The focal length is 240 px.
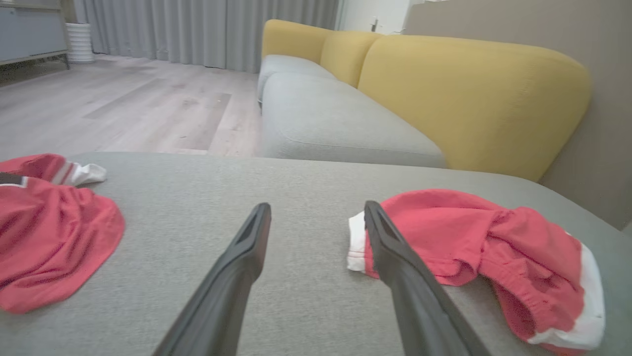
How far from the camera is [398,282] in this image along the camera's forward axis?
0.072 metres

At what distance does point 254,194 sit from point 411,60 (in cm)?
107.8

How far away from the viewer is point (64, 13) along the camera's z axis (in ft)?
7.125

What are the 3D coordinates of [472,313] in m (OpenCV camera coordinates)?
(0.149, 0.119, 0.222)

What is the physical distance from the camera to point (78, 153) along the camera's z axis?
1.002 metres

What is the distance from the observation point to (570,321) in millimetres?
194

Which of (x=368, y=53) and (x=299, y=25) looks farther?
(x=299, y=25)

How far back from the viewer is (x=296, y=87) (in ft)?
3.577

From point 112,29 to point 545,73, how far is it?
423.5 cm

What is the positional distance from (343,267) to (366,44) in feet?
5.598

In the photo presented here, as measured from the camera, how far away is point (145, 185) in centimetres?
31.0

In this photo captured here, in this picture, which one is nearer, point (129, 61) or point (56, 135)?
point (56, 135)

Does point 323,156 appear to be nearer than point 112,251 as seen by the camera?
No

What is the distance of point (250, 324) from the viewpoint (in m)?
0.184

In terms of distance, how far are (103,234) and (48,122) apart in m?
1.586

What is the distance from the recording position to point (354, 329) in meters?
0.194

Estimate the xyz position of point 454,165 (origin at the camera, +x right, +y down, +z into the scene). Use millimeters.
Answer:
(461, -75, 793)

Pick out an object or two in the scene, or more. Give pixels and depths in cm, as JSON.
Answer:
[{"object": "white ribbed pot", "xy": [79, 42], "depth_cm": 226.8}]
